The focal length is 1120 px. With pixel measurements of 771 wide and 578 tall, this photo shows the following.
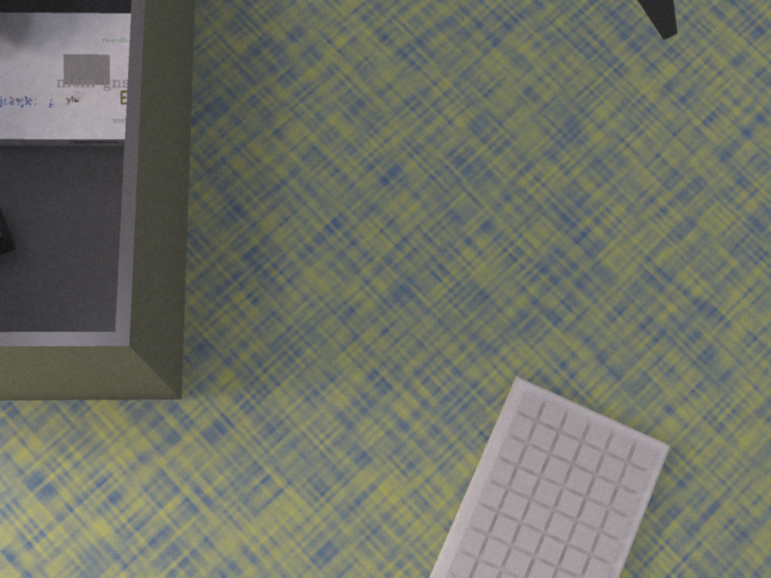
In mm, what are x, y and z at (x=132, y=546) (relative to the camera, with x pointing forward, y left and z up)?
(849, 192, -195)

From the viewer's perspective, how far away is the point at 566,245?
3.014 feet

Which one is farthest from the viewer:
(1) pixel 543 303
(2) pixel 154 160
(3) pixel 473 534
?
(1) pixel 543 303

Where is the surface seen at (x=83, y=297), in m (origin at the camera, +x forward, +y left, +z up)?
(0.891, 0.241, -0.007)

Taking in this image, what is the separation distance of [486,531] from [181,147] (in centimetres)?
38.0

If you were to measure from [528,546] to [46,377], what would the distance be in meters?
0.373

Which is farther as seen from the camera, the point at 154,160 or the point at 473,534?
the point at 473,534

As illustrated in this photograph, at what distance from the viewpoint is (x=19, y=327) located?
88.3cm

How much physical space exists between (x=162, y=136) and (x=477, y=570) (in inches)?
15.49

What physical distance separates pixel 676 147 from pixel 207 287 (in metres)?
0.409

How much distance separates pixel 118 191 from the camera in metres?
0.913

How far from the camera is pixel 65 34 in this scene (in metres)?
0.856

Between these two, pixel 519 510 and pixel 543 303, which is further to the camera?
pixel 543 303

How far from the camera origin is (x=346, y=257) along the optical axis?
2.984 ft

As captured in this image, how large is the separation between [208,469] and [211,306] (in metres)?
0.129

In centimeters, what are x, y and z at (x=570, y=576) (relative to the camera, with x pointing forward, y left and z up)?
(83.8, -13.9, -21.5)

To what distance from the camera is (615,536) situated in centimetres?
84.9

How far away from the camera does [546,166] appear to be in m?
0.935

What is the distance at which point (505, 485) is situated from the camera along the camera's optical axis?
85.3 centimetres

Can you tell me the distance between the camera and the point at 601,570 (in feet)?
2.756

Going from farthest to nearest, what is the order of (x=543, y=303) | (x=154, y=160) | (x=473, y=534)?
(x=543, y=303) → (x=473, y=534) → (x=154, y=160)

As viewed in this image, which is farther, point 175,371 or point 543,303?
point 543,303

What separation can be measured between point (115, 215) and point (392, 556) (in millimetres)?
351
